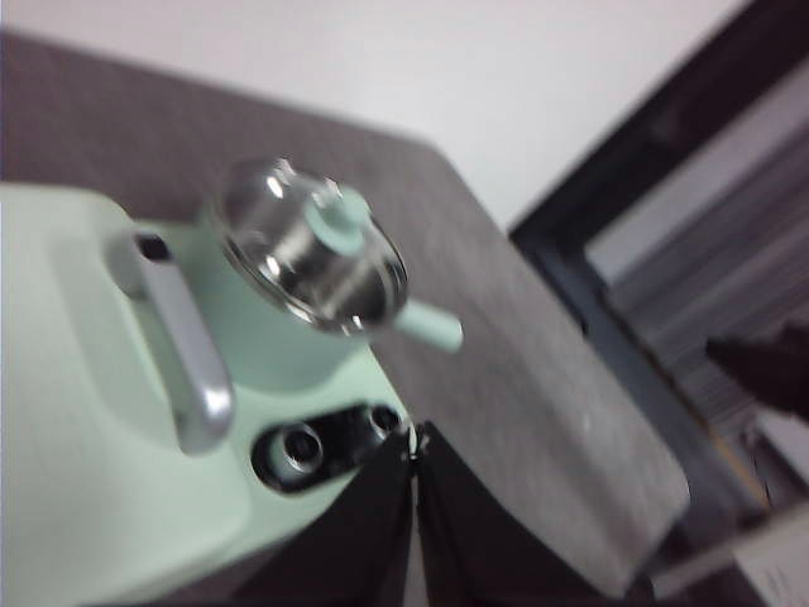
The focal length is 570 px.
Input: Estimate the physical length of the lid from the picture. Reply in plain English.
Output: Roughly 14.9 centimetres at its longest.
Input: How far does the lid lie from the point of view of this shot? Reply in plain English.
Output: 41.1 centimetres from the camera.
